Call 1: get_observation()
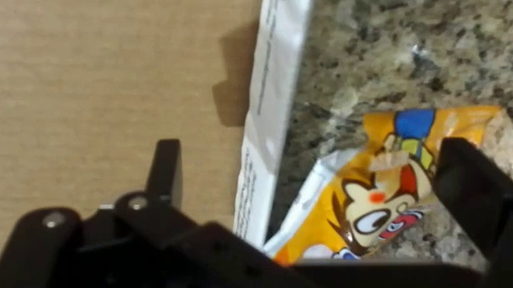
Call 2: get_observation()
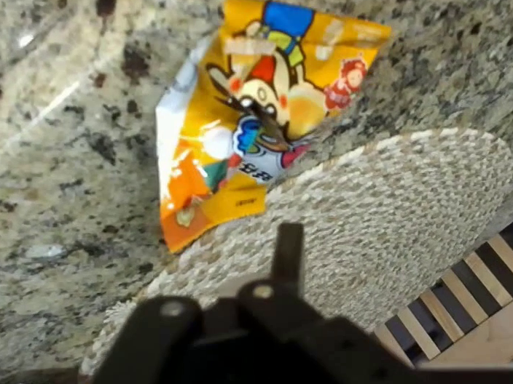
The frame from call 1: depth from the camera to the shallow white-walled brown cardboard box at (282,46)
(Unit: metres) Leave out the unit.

0.142

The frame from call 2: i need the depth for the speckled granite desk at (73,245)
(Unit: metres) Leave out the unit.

0.248

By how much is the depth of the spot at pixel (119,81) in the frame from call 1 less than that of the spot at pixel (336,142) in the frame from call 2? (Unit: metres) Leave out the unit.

0.111

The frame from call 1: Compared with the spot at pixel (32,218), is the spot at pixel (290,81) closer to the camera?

No

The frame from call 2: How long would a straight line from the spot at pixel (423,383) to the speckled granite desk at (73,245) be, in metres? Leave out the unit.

0.198

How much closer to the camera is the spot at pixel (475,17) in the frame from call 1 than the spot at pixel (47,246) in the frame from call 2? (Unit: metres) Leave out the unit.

0.075

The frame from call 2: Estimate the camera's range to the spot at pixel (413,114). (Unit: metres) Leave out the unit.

0.292

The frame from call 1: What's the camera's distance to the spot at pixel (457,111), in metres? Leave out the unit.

0.186

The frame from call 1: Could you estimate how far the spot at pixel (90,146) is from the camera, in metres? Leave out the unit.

0.186

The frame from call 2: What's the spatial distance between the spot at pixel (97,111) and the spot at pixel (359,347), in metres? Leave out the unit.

0.140

